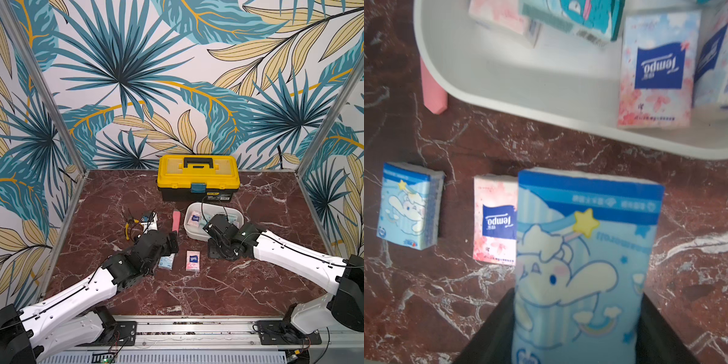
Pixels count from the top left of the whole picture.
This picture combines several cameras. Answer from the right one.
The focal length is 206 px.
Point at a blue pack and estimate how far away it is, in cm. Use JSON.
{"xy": [583, 240], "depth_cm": 7.1}
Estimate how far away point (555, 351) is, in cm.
7.2
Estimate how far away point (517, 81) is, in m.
0.19
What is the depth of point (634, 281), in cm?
7.1
